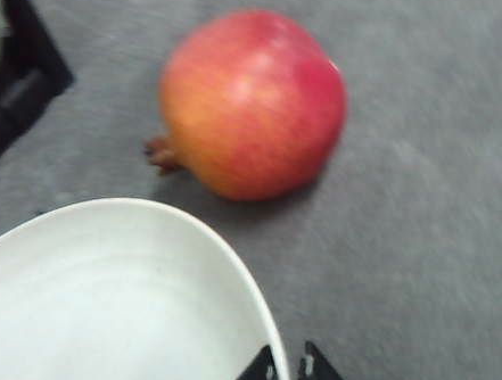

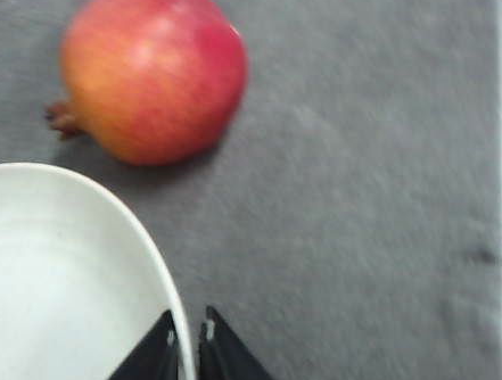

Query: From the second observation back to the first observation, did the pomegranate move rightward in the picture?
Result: yes
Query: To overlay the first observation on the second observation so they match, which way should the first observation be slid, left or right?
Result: left
